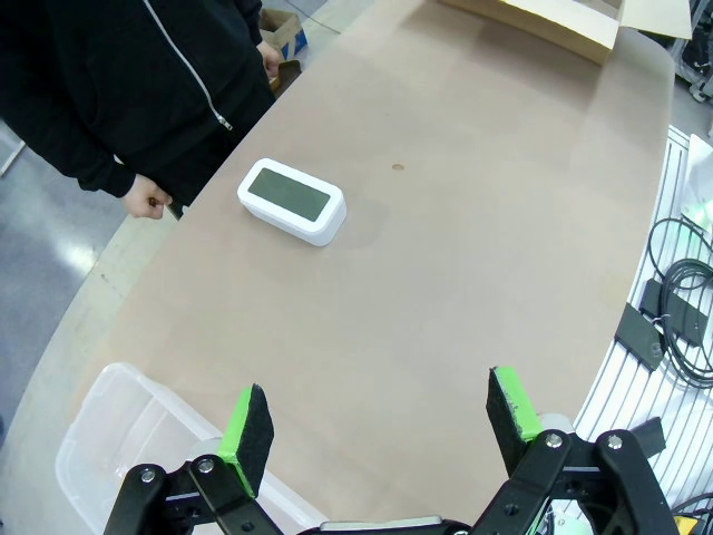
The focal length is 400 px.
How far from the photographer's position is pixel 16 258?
172.0 cm

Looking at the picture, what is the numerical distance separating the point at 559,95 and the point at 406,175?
0.992 feet

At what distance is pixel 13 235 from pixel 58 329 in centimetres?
84.0

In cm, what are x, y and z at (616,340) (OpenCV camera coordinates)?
(42.6, 11.1, 55.5)

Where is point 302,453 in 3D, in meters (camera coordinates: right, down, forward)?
(-0.062, 0.212, 0.439)

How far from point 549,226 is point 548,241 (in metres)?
0.021

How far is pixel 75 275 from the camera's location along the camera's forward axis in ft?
5.243

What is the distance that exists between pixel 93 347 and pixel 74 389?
224 mm

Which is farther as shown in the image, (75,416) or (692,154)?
(692,154)

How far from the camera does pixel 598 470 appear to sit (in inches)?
3.38

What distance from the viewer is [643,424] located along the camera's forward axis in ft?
1.633

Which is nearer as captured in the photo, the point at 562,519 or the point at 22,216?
the point at 562,519

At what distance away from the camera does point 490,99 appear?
0.557 metres

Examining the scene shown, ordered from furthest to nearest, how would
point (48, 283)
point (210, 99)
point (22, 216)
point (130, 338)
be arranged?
point (22, 216) > point (48, 283) > point (210, 99) > point (130, 338)

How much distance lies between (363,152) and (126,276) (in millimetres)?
1420

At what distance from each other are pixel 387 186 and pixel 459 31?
1.166 feet

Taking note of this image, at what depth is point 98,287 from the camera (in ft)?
5.107

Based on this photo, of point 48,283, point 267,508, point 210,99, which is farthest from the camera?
point 48,283

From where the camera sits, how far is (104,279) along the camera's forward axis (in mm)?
1562

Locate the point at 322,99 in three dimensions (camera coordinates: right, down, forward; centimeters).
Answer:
(-5.2, -27.3, 59.6)

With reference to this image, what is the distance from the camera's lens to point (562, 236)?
18.80 inches

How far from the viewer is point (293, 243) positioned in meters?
0.523

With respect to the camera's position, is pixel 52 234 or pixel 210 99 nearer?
pixel 210 99
